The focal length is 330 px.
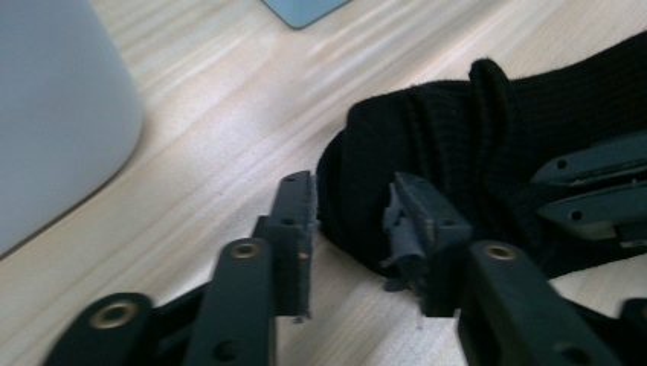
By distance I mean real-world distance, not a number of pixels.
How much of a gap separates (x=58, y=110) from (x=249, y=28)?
0.297 ft

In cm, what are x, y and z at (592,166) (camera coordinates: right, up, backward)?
(7.2, 0.4, -8.7)

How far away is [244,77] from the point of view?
0.446ft

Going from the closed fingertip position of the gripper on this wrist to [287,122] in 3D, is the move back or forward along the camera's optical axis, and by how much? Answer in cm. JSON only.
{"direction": "forward", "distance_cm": 1.8}

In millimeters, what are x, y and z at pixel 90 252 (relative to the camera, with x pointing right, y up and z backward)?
(-75, -22, -107)

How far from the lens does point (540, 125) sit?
13.0 cm

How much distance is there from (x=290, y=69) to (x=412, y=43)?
2.33 inches

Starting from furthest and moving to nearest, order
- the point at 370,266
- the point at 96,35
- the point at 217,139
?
the point at 217,139, the point at 370,266, the point at 96,35

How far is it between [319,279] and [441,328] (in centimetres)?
4.4

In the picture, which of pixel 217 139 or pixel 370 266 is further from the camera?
pixel 217 139

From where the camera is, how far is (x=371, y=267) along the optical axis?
10.7 centimetres

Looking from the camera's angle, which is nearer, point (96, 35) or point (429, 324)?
point (96, 35)

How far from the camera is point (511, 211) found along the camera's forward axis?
98 mm

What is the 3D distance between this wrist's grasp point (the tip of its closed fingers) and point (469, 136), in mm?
47

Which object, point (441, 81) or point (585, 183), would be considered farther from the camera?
point (441, 81)

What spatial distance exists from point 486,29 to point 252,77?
11.7cm

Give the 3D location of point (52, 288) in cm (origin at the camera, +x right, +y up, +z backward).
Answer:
(-8.4, -3.3, -10.2)

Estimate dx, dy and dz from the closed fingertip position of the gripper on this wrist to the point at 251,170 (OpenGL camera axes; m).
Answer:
(-0.036, 0.012, -0.009)

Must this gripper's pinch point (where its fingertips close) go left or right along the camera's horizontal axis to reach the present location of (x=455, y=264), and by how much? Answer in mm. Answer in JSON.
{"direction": "right", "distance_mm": 19}

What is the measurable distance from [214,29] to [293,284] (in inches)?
4.72

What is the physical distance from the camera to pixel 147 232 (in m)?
0.11

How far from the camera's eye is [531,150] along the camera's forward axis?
0.12 metres

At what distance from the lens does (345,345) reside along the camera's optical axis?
10.6 centimetres

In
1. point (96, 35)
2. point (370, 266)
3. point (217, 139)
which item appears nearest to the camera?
point (96, 35)

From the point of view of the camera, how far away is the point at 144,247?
10.9cm

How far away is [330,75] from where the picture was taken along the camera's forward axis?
0.464 feet

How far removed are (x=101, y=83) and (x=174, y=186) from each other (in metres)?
0.04
